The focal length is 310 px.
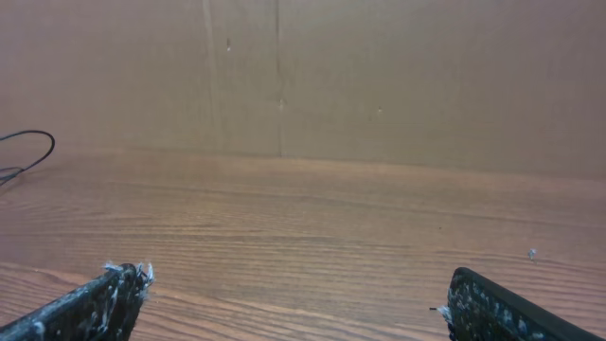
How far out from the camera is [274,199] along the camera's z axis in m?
0.498

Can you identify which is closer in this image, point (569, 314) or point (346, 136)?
point (569, 314)

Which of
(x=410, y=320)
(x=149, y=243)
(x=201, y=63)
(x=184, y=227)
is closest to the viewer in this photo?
(x=410, y=320)

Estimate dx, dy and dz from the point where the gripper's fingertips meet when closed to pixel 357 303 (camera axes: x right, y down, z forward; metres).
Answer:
(0.058, 0.101, 0.216)

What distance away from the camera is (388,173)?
573mm

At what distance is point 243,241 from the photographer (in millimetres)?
404

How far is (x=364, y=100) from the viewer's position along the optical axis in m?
0.579

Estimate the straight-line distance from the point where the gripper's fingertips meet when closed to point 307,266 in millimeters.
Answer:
276

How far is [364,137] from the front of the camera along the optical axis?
1.999 ft

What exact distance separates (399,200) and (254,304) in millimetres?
284

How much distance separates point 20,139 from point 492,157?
1109mm

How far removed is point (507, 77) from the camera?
517 millimetres

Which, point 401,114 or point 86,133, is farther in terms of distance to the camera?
point 86,133

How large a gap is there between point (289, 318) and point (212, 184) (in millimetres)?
317

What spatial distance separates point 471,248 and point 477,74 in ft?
1.023

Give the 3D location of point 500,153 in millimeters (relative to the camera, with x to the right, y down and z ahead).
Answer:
(375, -29, 572)

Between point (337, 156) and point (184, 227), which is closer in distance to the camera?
point (184, 227)

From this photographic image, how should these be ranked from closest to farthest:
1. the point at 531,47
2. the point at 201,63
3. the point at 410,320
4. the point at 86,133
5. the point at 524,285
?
the point at 410,320
the point at 524,285
the point at 531,47
the point at 201,63
the point at 86,133

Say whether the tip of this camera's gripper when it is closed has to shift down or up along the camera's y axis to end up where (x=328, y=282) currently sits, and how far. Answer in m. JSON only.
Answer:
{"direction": "down", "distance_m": 0.090}

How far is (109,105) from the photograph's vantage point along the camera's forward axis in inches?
27.24

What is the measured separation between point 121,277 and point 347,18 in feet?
1.786

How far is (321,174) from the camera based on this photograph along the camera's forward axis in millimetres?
574

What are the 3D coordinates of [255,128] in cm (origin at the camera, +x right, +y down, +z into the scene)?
(-9.5, -8.6, 64.6)

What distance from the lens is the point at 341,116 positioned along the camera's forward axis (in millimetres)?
600

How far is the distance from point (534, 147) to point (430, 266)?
374 mm

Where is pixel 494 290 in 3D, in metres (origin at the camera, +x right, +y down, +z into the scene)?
(0.048, 0.030, 0.075)

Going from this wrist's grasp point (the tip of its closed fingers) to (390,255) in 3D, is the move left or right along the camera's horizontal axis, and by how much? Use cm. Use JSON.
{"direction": "right", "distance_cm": 11.0}
